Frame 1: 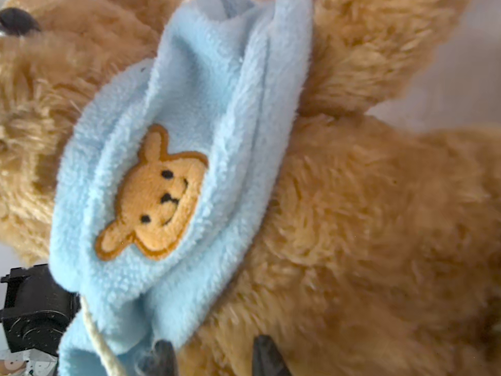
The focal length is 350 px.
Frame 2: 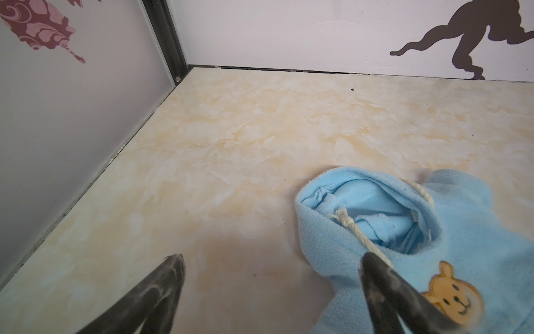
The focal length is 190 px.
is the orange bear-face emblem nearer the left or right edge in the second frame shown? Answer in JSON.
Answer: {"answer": "right"}
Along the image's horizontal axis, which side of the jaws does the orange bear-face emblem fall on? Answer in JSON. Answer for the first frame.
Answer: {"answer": "left"}
